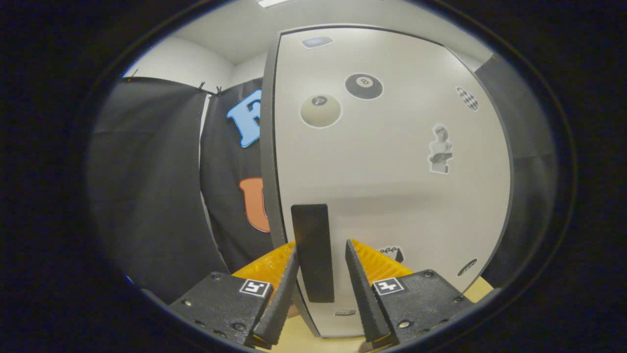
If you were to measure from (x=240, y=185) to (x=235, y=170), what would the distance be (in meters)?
0.10

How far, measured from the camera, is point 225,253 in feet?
2.79

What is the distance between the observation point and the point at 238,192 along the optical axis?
2.738 ft

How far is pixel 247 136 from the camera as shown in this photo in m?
0.82

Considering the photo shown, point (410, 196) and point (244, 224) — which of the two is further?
point (244, 224)

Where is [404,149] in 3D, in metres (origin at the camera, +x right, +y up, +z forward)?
(0.092, 0.034, 0.146)

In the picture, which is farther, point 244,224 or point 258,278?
point 244,224

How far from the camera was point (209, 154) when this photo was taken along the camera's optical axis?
0.85 m

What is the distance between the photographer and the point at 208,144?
0.85 meters

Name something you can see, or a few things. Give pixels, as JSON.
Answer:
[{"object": "dark upright handle", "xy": [311, 252]}, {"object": "bust sticker", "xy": [439, 148]}, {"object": "pale ball sticker", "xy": [321, 111]}, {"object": "shoe cabinet door", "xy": [392, 187]}, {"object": "eight-ball sticker", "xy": [364, 87]}]

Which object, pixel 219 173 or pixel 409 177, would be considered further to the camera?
pixel 219 173

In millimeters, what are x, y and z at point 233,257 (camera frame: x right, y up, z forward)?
(-586, -636, 842)

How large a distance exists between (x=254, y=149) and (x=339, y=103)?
777 mm

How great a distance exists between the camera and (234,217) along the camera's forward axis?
0.84 metres

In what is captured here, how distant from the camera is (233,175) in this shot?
2.754 ft

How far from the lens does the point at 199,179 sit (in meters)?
0.83

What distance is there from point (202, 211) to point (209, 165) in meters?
0.35

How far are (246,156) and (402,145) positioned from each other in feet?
2.79
